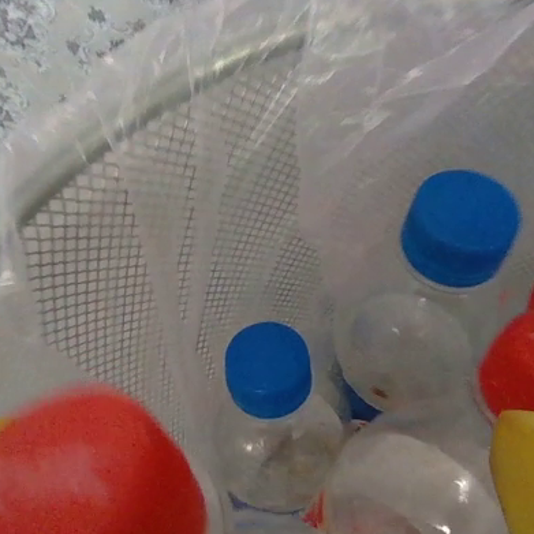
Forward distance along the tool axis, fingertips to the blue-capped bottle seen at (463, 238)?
The gripper's remaining advance to be level with the blue-capped bottle seen at (463, 238) is 5.9 centimeters.
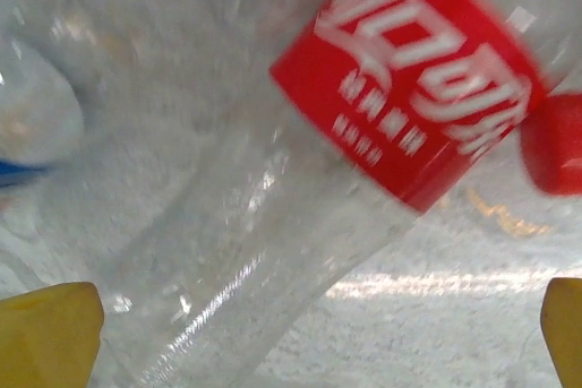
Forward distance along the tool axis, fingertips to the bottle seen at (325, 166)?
The gripper's remaining advance to be level with the bottle seen at (325, 166) is 7.7 centimeters.
